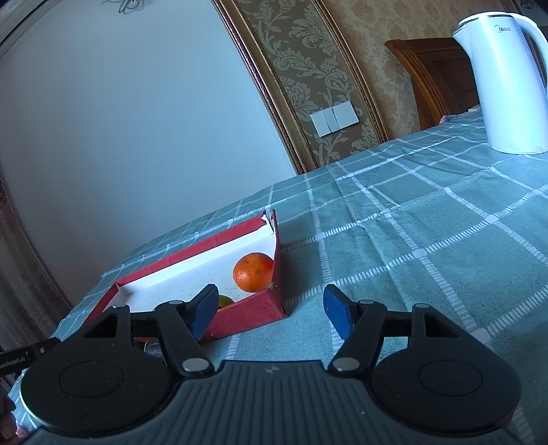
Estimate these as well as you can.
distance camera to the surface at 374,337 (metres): 0.068
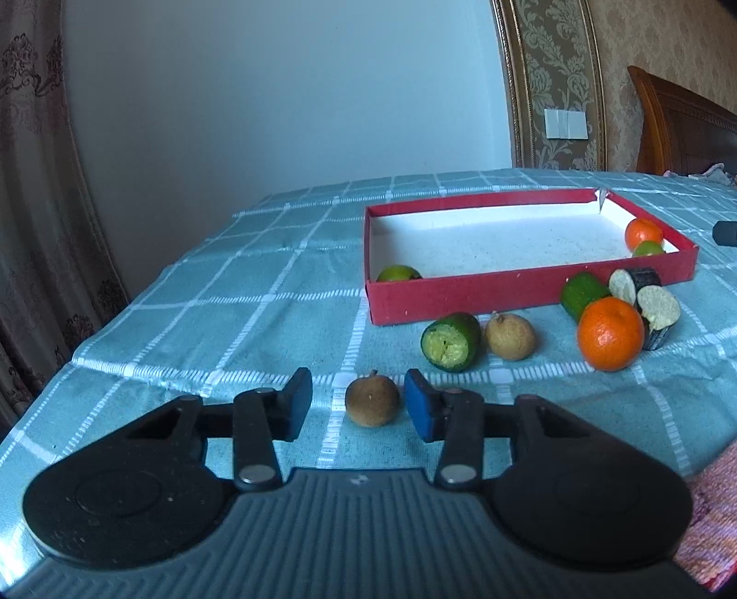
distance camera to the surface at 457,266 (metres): 0.292
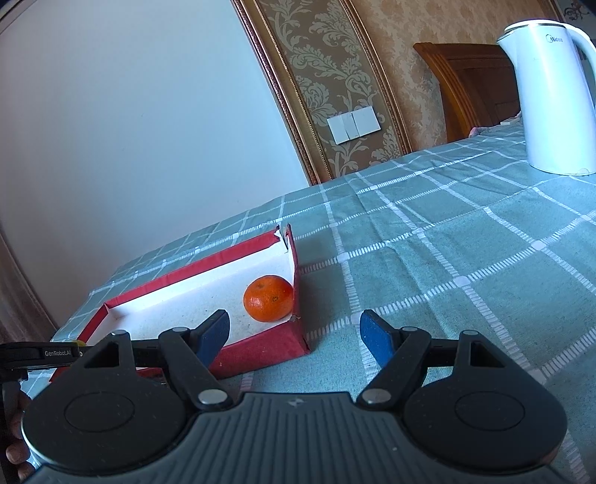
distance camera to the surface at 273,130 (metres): 0.846
